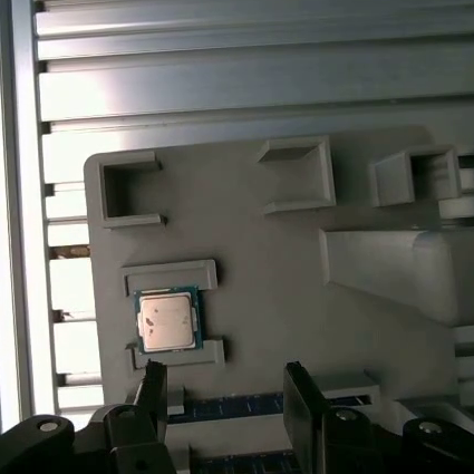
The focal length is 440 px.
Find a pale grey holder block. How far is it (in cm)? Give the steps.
Pixel: (421, 173)
Edge pixels: (371, 179), (458, 170)
Apparent span = sqrt((458 - 371)^2 + (179 - 170)^2) = 87 px
Physical span: about 4.8 cm
Distance = focal length * physical span / apparent span = 440 * 4.8 / 87 = 24.3 cm
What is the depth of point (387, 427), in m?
0.269
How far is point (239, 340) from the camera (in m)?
0.269
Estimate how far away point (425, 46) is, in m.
0.283
